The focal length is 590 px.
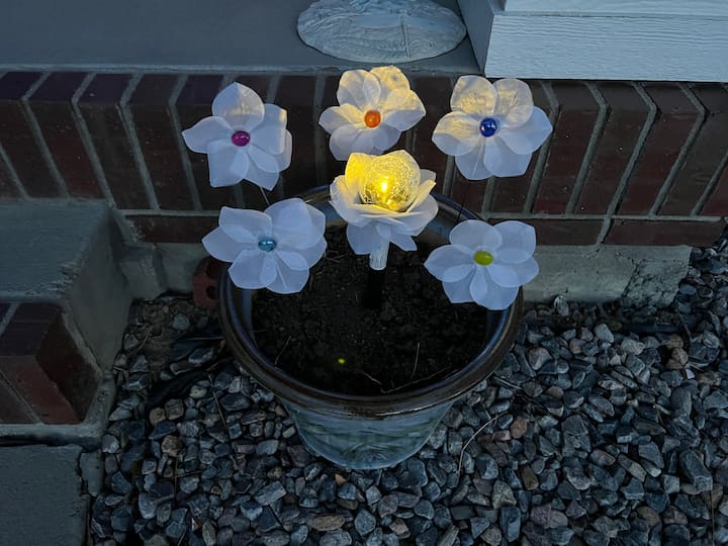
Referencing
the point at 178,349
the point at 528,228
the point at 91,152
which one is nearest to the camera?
the point at 528,228

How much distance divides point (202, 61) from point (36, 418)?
838 mm

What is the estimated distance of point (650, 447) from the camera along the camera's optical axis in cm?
133

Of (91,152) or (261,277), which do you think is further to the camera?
(91,152)

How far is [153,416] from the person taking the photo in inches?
53.9

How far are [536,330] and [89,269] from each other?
1.10m

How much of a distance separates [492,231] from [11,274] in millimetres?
1010

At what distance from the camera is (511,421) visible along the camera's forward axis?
4.53ft

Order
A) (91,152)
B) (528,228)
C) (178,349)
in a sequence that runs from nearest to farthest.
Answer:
1. (528,228)
2. (91,152)
3. (178,349)

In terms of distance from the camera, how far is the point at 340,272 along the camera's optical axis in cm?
125

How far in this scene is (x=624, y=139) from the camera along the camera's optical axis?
121cm

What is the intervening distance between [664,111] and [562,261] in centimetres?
47

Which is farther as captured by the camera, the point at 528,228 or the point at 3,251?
the point at 3,251

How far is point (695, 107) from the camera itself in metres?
1.18

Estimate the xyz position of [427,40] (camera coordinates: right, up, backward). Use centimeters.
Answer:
(14, 51, -130)

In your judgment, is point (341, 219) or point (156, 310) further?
point (156, 310)

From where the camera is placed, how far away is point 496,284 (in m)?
0.83

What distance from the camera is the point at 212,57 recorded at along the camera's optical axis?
4.17 ft

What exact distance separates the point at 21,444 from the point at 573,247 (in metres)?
1.38

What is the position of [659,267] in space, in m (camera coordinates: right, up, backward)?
(0.78, 0.01, -1.56)

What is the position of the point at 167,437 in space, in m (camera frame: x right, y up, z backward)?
(-0.44, -0.37, -1.34)

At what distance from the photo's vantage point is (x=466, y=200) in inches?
52.3

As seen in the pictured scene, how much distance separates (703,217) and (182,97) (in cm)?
119
